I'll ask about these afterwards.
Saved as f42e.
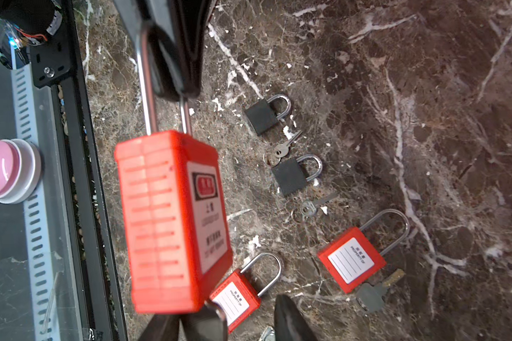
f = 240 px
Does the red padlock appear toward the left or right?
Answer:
Right.
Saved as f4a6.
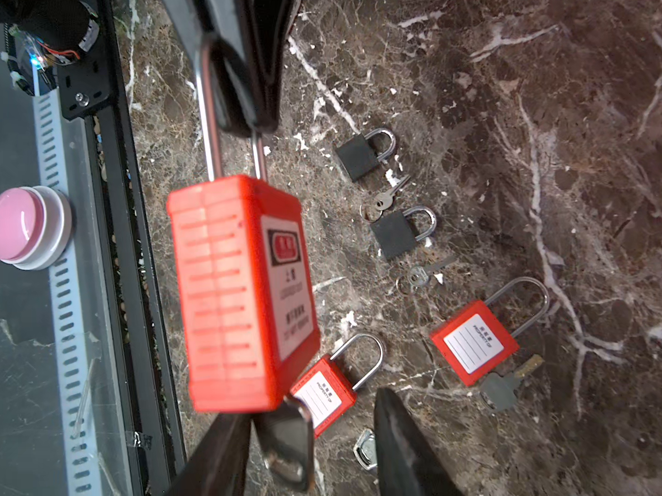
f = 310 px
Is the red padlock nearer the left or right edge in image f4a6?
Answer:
Right.
